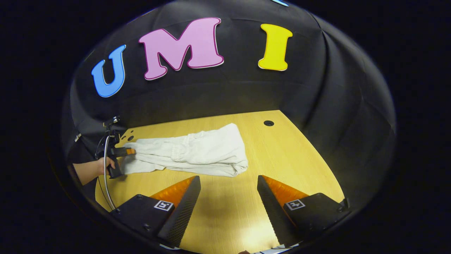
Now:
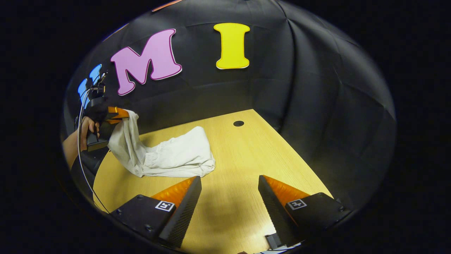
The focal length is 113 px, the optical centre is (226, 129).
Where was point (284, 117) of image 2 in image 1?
[307, 122]
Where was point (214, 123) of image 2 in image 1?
[244, 120]
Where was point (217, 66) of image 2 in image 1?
[259, 65]
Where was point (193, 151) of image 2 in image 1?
[227, 150]
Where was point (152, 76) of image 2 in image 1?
[189, 63]
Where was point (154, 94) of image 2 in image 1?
[187, 82]
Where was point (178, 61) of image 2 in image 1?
[221, 53]
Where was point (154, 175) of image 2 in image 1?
[179, 169]
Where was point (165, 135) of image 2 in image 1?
[191, 127]
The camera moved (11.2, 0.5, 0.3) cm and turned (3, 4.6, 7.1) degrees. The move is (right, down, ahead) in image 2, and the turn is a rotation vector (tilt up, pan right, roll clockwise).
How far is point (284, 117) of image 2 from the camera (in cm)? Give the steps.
Match in image 1: (307, 122)
Lens distortion: too large to triangulate
Estimated depth ≈ 68.4 cm
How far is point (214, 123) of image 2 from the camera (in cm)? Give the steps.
Match in image 1: (244, 120)
Lens distortion: small
Corrected for the turn = (244, 120) rotated by (-3, -4.6, -7.1) degrees = (234, 124)
Shift in x = 234 − 214 = 20 px
Pixels from centre = 234 − 226 = 8 px
Depth = (focal length × move right − pixels from centre × move ahead) / shift = (113 × 11.2 − 8 × 0.3) / 20 = (1265.6 − 2.4) / 20 = 1263.2 / 20 = 63.2 cm
